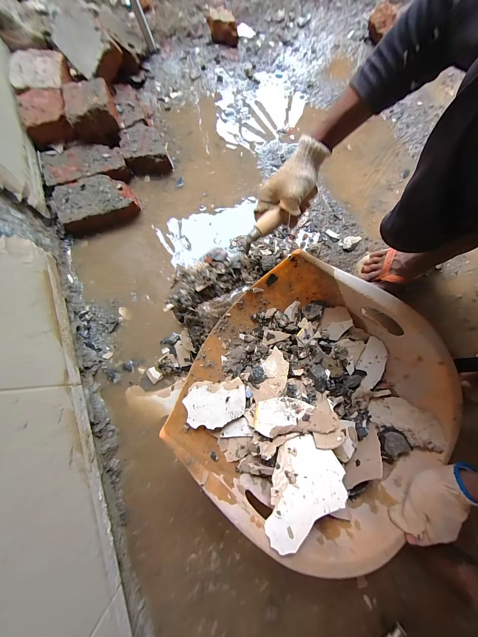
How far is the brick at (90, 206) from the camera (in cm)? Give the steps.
Opposite edges: (56, 216), (134, 194)
True size ≈ 20.1 cm
Size in pixels = √((134 - 56)² + (216 - 194)²) = 81 px
Focal length ≈ 230 px
Depth = focal length · true size / size in pixels = 230 · 20.1 / 81 = 57.1 cm
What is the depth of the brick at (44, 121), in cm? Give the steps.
Opposite edges: (35, 88), (51, 145)
True size ≈ 14.5 cm
Size in pixels = √((51 - 35)² + (145 - 88)²) = 59 px
Depth = focal length · true size / size in pixels = 230 · 14.5 / 59 = 56.5 cm
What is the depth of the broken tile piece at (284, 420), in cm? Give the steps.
Opposite edges: (254, 422), (314, 406)
True size ≈ 9.5 cm
Size in pixels = √((314 - 254)² + (422 - 406)²) = 62 px
Depth = focal length · true size / size in pixels = 230 · 9.5 / 62 = 35.2 cm
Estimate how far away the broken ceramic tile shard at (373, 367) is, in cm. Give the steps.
Opposite edges: (382, 342), (360, 389)
True size ≈ 9.6 cm
Size in pixels = √((382 - 360)² + (389 - 342)²) = 52 px
Depth = focal length · true size / size in pixels = 230 · 9.6 / 52 = 42.5 cm
